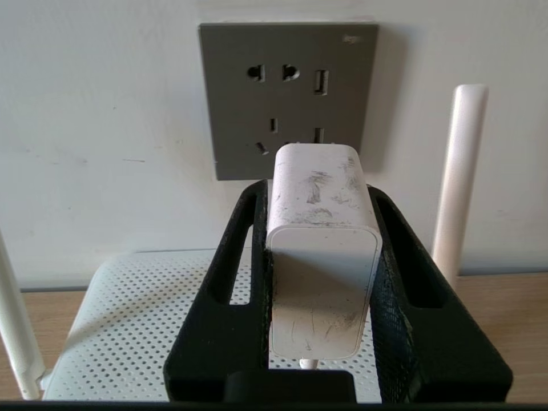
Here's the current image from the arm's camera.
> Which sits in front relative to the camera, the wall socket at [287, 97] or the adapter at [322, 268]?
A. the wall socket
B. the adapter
B
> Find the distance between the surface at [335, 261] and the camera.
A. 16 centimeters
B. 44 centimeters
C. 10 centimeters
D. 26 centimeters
C
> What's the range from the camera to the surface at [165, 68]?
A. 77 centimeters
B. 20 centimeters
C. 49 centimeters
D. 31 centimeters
B
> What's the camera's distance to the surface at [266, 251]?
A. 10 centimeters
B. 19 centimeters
A
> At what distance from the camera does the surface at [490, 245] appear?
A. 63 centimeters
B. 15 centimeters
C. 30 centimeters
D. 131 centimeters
C
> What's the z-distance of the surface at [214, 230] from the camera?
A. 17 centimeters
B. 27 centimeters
B
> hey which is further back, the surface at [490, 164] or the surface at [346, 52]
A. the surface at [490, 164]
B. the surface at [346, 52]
A
